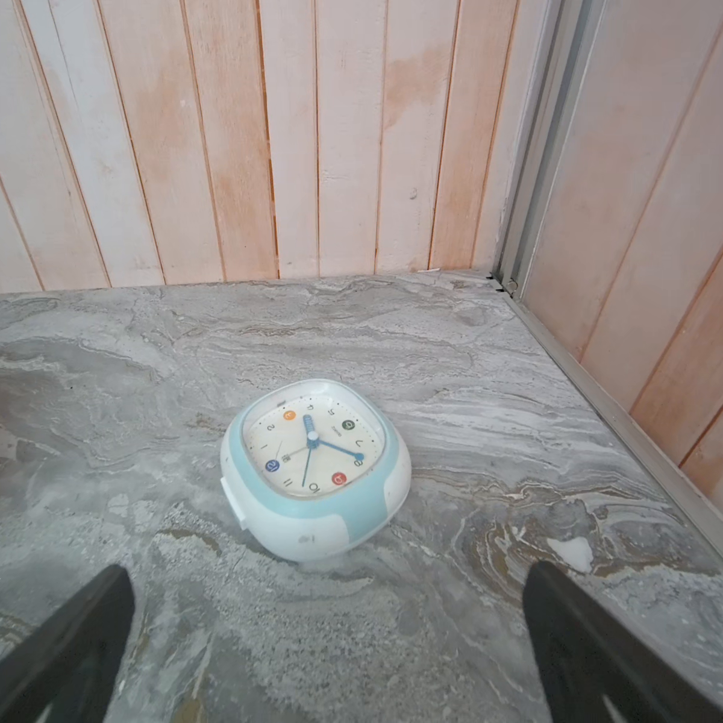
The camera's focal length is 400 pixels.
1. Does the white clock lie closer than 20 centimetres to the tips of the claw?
yep
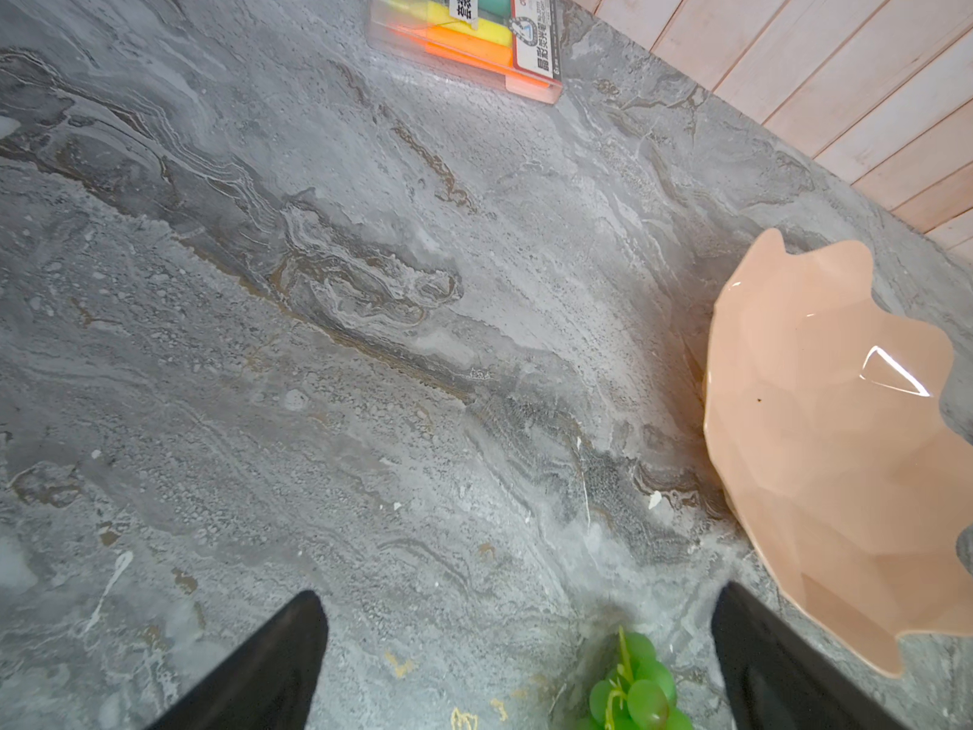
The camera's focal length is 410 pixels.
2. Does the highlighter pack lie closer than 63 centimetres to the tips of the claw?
yep
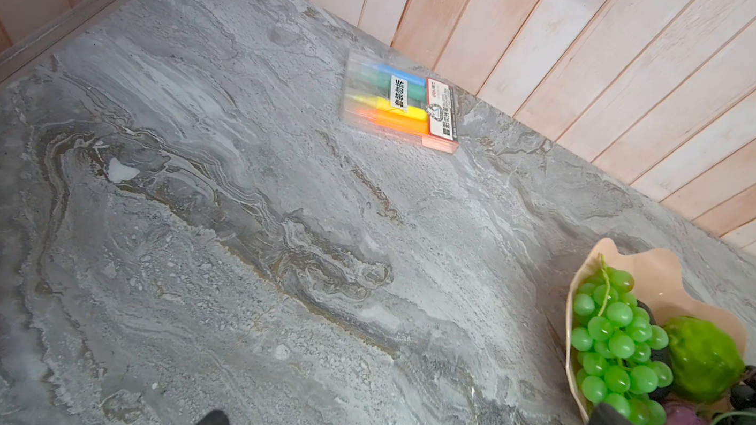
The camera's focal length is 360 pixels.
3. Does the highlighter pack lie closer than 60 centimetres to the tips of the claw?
yep
